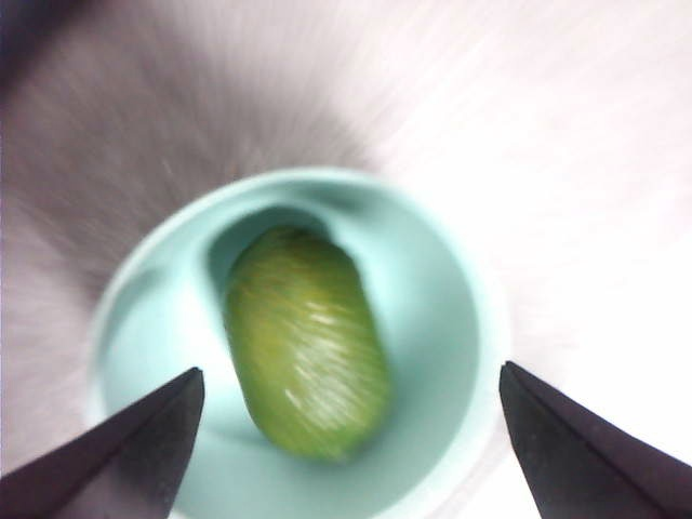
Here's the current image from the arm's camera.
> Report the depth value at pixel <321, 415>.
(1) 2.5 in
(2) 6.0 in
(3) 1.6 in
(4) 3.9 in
(2)
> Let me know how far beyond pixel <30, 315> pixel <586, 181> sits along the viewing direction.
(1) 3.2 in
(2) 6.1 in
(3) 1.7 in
(3)
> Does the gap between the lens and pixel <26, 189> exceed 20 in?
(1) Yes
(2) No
(2)
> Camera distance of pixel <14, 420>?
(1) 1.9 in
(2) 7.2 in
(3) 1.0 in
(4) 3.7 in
(2)
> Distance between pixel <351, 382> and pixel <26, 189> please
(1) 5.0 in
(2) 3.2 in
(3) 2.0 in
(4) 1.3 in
(1)
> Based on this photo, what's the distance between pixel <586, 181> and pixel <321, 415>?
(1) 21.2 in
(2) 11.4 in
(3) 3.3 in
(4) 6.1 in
(4)
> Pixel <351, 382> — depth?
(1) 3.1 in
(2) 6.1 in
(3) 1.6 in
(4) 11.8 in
(2)
